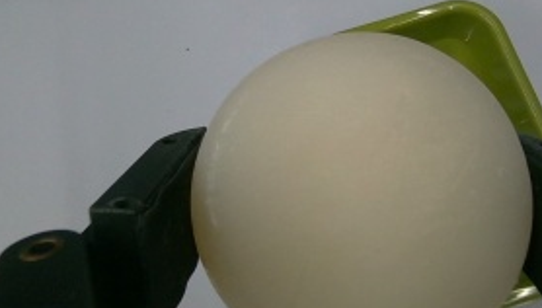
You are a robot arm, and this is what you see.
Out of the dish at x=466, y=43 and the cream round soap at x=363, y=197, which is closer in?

the cream round soap

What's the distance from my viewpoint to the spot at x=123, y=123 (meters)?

approximately 0.237 m

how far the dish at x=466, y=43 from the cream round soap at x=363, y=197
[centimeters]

approximately 15.7 cm

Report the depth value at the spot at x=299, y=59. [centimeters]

approximately 8.1 cm

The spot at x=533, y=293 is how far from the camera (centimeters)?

approximately 15.5 cm

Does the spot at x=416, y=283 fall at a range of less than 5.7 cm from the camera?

nope

